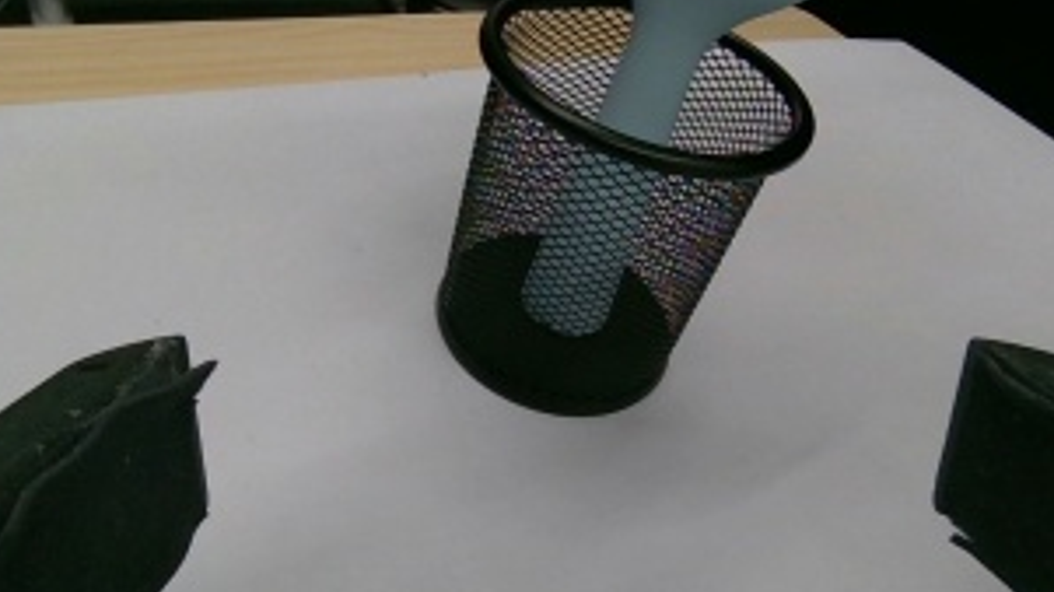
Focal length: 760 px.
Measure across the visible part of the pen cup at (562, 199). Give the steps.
True size ≈ 7.4 cm
Opposite edges: (467, 184), (737, 227)
Size in the image = √((737 - 467)² + (227 - 184)²) = 273 px
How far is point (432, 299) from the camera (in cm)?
26.5
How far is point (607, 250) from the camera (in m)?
0.195
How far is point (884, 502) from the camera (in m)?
0.252
